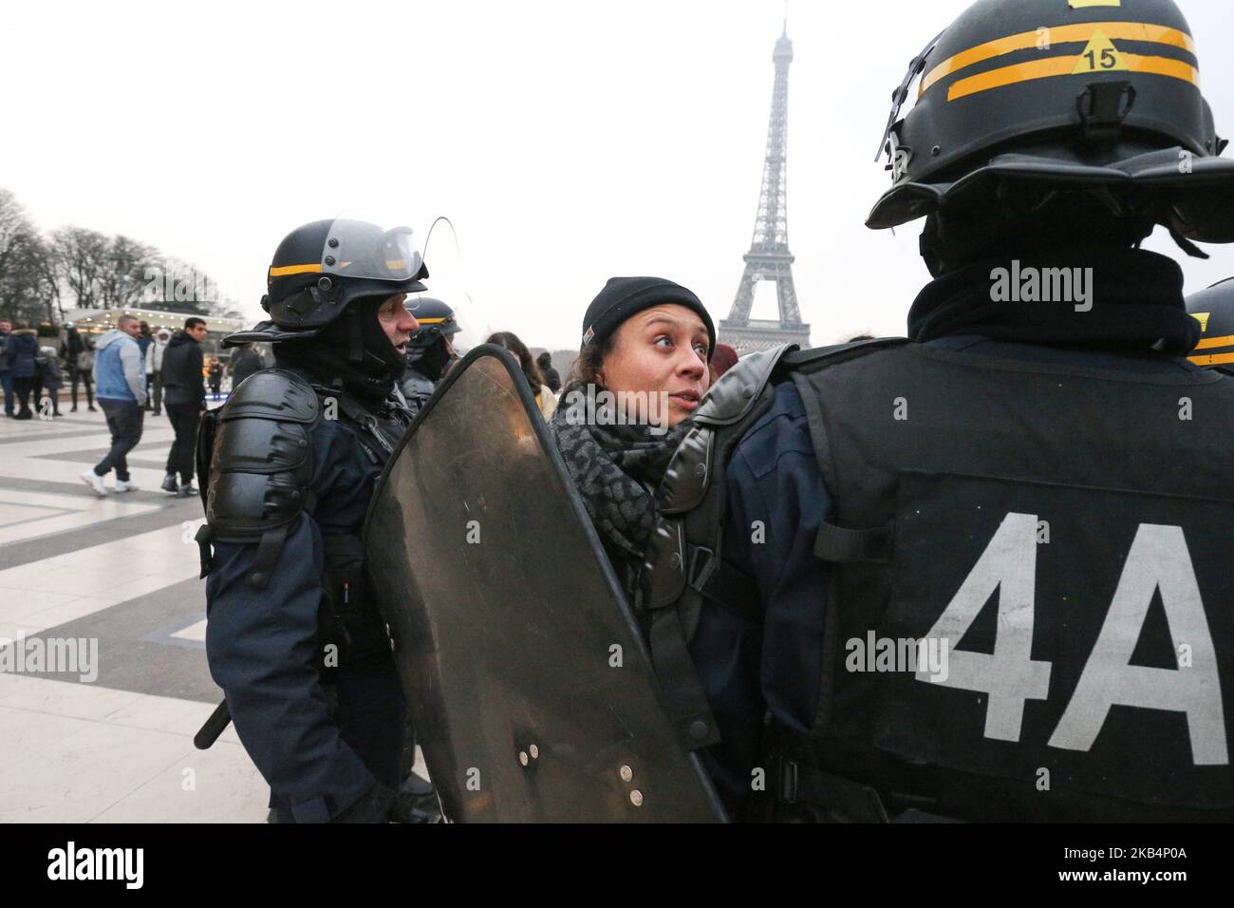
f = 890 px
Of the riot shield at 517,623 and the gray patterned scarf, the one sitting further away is the gray patterned scarf.
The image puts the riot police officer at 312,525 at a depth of 1673 mm.
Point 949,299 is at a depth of 1193 mm.
